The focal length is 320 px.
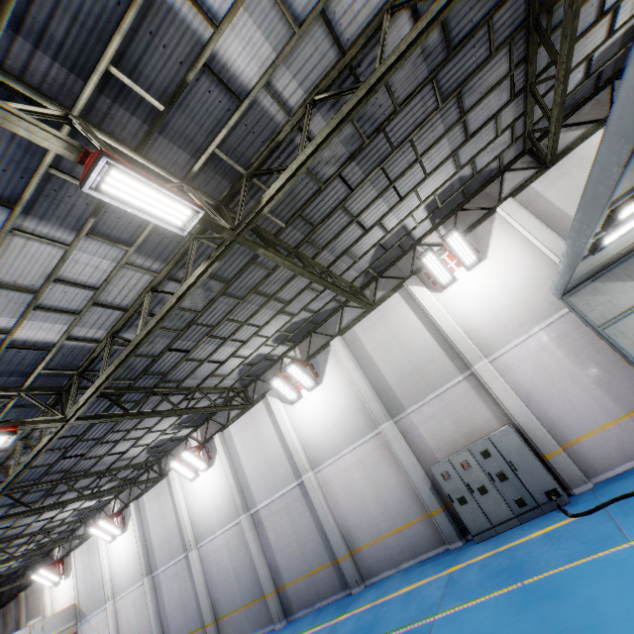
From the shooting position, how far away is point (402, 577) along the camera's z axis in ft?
32.8

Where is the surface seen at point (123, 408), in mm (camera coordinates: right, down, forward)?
(-6453, 3053, 10562)

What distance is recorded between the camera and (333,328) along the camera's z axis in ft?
45.3

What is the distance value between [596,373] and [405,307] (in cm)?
589

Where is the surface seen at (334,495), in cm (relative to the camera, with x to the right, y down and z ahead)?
(68, 698, 1238)

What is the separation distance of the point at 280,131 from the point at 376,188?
12.0ft

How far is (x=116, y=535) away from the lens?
61.5 ft

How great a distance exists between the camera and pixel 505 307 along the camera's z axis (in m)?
10.4

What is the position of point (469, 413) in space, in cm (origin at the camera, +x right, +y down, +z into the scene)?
(501, 318, 1045)

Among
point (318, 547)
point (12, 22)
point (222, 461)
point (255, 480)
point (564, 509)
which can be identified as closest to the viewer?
point (12, 22)

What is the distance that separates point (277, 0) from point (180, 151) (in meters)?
2.81

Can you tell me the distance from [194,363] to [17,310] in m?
5.74

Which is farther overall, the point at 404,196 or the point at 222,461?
the point at 222,461

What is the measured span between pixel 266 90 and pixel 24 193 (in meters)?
4.45

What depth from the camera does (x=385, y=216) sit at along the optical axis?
403 inches

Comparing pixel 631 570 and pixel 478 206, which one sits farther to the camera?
pixel 478 206

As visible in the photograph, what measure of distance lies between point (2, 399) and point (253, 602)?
12.4 metres

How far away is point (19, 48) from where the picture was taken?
13.3ft

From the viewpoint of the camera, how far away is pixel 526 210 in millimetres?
10477

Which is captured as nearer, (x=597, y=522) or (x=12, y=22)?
(x=12, y=22)

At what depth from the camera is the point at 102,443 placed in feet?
44.2

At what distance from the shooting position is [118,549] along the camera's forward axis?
18.8 meters

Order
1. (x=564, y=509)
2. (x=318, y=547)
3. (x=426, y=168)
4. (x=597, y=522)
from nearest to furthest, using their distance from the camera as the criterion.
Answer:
(x=597, y=522)
(x=564, y=509)
(x=426, y=168)
(x=318, y=547)
